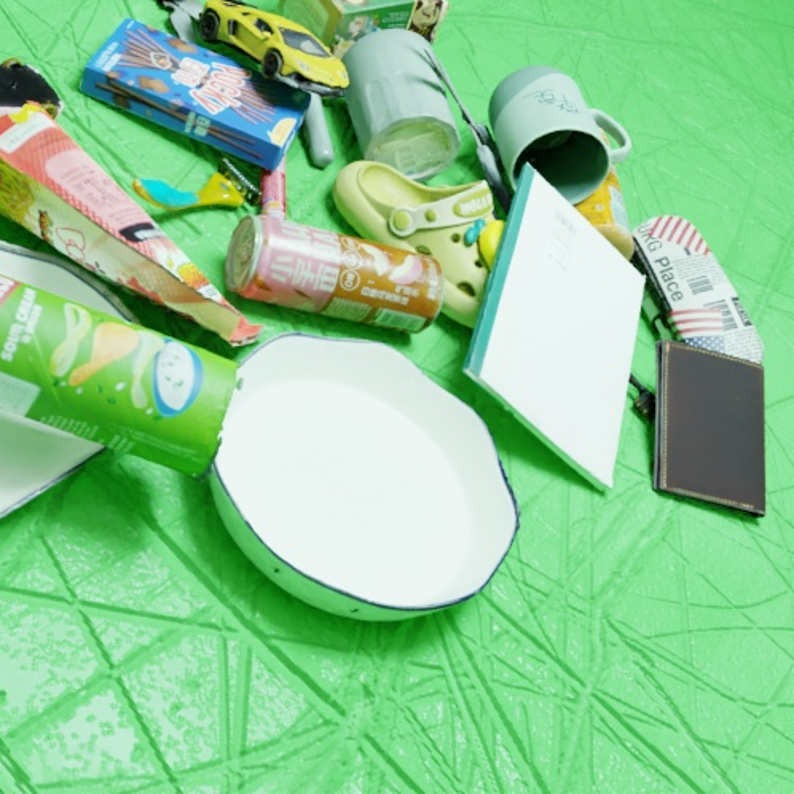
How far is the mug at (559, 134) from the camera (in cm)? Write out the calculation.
Opposite edges: (494, 89), (598, 189)
Actual span across the line of sight ≈ 12.0 cm
Span in pixels = √((598 − 494)² + (189 − 89)²) = 144 px
Focal length ≈ 1460 px
Depth = focal length × actual span ÷ span in pixels = 1460 × 12.0 ÷ 144 = 121.7 cm
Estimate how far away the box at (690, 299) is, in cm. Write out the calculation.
Opposite edges: (669, 215), (750, 363)
Actual span across the line of sight ≈ 13.8 cm
Span in pixels = √((750 − 669)² + (363 − 215)²) = 169 px
Depth = focal length × actual span ÷ span in pixels = 1460 × 13.8 ÷ 169 = 119.2 cm
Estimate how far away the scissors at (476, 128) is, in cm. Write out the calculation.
Opposite edges: (426, 39), (508, 208)
Actual span across the line of sight ≈ 15.4 cm
Span in pixels = √((508 − 426)² + (208 − 39)²) = 188 px
Depth = focal length × actual span ÷ span in pixels = 1460 × 15.4 ÷ 188 = 119.6 cm
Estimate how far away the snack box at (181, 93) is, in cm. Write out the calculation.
Opposite edges: (95, 52), (297, 134)
Actual span across the line of sight ≈ 16.4 cm
Span in pixels = √((297 − 95)² + (134 − 52)²) = 218 px
Depth = focal length × actual span ÷ span in pixels = 1460 × 16.4 ÷ 218 = 109.8 cm
